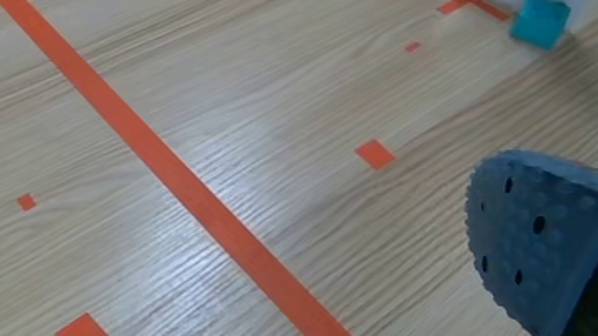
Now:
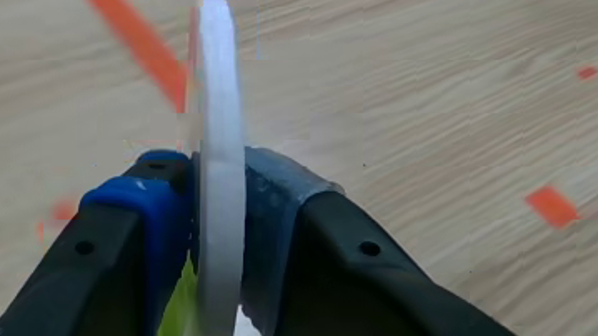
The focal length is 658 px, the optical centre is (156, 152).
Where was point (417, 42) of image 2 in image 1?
[284, 36]
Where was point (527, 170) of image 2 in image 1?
[360, 128]
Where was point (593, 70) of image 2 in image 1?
[418, 44]
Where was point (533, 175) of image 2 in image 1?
[364, 131]
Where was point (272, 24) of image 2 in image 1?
[171, 35]
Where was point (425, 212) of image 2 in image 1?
[283, 167]
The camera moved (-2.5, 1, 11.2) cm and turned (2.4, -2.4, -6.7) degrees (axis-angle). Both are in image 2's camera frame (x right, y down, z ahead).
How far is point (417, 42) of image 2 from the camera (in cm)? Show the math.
In image 1: (284, 36)
Lens distortion: small
Corrected for the turn = (284, 36) rotated by (-2.4, 2.4, 6.7) degrees = (323, 81)
Disparity in x = 323 - 417 = -94 px
Pixels from centre = 323 - 156 = 167 px
Depth = (focal length · move right - pixels from centre · move ahead) / disparity = (658 · (-2.5) - 167 · 11.2) / (-94) = (-1645 - 1870.4) / (-94) = -3515.4 / (-94) = 37.4 cm
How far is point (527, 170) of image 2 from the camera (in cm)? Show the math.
In image 1: (360, 128)
Lens distortion: small
Corrected for the turn = (360, 128) rotated by (-2.4, 2.4, 6.7) degrees = (390, 181)
Disparity in x = 390 - 527 = -137 px
Pixels from centre = 390 - 156 = 234 px
Depth = (focal length · move right - pixels from centre · move ahead) / disparity = (658 · (-2.5) - 234 · 11.2) / (-137) = (-1645 - 2620.8) / (-137) = -4265.8 / (-137) = 31.1 cm
